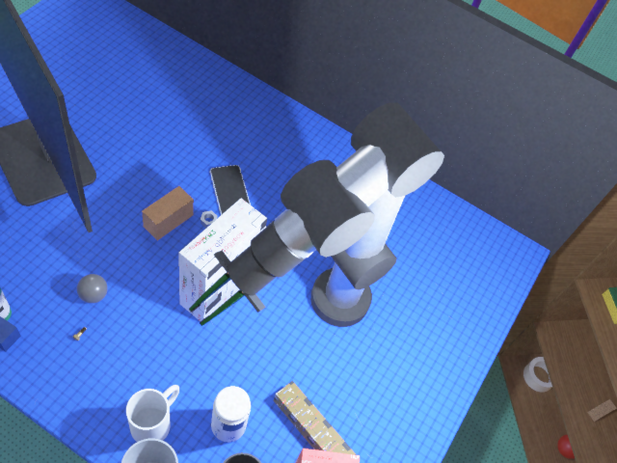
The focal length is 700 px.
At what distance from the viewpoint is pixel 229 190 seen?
5.007 ft

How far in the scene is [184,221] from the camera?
1.476 meters

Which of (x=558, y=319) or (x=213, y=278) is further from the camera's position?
(x=558, y=319)

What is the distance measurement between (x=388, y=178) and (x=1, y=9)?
2.280ft

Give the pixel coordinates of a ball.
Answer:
[92, 288]

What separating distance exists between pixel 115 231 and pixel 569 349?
142.1 centimetres

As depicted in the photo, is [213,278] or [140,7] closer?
[213,278]

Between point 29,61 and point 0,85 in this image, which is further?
point 0,85

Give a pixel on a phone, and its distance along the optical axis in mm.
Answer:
(228, 186), 1531 mm

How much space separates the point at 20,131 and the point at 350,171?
0.901m

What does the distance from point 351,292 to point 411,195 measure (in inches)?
14.83

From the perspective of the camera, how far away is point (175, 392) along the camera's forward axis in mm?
1225

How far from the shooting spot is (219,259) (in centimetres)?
102.6

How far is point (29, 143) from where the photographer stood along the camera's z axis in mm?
1512

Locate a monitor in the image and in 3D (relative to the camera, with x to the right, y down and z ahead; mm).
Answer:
[48,122], at (-437, -183, 1171)

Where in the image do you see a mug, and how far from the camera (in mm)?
(150, 413), 1249 mm

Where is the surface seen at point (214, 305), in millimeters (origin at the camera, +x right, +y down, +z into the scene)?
(-181, 142, 1338)

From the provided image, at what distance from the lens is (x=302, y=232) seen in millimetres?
960

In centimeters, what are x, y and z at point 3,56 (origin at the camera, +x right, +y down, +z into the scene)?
(-60.0, -34.4, 136.8)

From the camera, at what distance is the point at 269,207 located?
1.527 metres

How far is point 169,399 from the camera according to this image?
4.073ft
